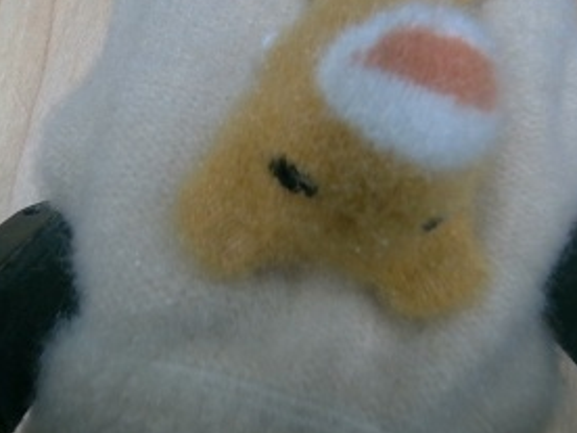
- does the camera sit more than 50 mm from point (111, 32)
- yep
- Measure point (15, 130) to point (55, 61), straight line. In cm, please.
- about 2.0 cm
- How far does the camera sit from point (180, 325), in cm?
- about 6.5 cm
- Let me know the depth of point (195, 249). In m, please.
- about 0.066 m
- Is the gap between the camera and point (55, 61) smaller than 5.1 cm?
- nope
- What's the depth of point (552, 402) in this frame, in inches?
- about 3.3 in
